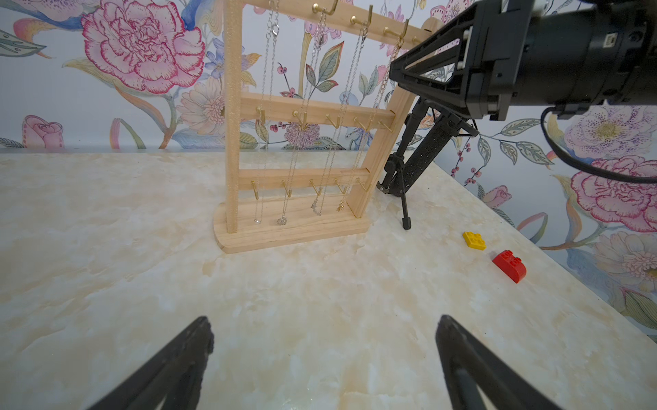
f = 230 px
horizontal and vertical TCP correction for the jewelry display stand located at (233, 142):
Left: 9.3 cm and up: 3.1 cm.
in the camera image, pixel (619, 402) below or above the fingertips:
Below.
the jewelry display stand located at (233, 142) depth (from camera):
23.5 cm.
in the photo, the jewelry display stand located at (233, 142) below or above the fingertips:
Above.
